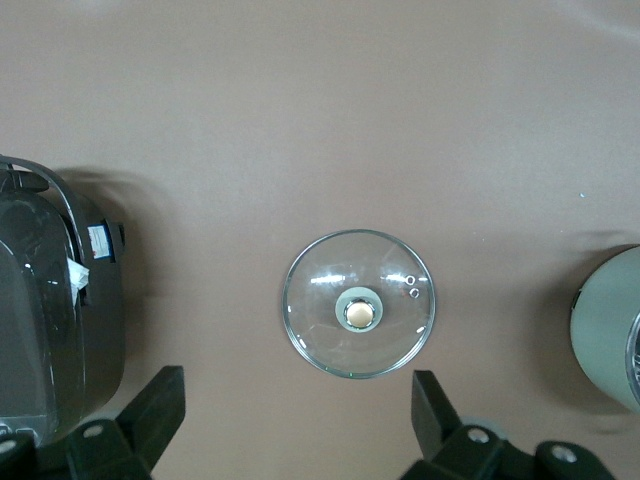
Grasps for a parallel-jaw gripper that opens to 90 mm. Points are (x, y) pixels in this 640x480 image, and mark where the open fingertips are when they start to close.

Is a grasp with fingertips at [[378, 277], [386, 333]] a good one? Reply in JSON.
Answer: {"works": false, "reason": "slips"}

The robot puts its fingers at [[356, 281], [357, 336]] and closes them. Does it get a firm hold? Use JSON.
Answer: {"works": true}

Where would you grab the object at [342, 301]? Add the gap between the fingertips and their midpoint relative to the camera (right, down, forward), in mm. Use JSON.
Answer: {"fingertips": [[354, 281], [363, 336]], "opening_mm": 86, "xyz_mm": [54, 97, 583]}

